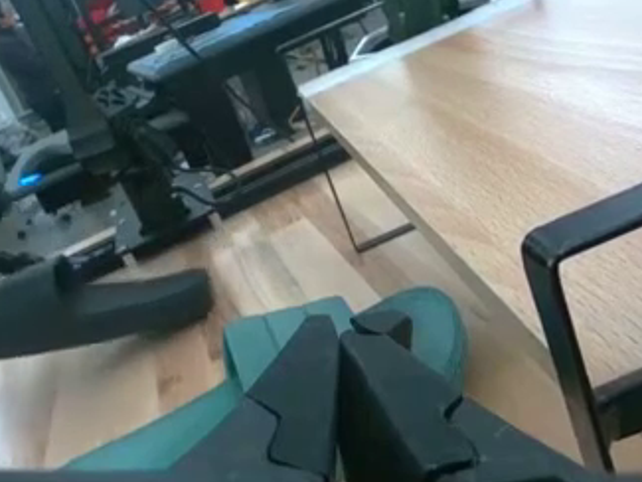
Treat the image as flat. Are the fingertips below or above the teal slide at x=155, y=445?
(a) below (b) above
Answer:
(b) above
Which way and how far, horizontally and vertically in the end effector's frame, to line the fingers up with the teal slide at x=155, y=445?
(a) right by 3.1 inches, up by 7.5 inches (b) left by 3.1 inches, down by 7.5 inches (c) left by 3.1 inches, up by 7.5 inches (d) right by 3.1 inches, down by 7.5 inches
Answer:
(b) left by 3.1 inches, down by 7.5 inches
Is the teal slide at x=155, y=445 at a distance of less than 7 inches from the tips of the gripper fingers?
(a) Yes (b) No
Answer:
(b) No
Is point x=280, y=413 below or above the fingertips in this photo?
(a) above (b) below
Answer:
(b) below
